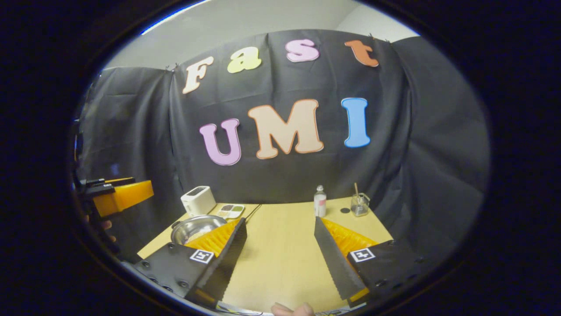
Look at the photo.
The point at (264,246) sits 50 cm from the camera.
The camera sees the point at (231,163) at a depth of 81 cm.
Of the point at (288,119) and the point at (196,172), the one farther from the camera is the point at (196,172).
From the look of it, the point at (274,163) is 79 cm from the camera.
From where the picture was taken, the point at (228,128) is about 75 cm away.
